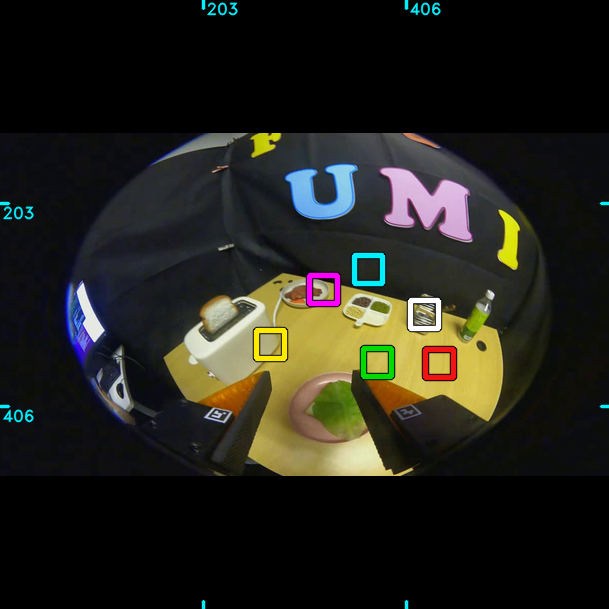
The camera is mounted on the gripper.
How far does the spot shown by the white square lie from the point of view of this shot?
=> 421 millimeters.
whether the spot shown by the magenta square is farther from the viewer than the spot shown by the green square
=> Yes.
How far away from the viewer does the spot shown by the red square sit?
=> 319 millimeters.
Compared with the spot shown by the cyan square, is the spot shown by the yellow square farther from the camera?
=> No.
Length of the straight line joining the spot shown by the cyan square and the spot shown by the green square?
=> 462 millimeters.
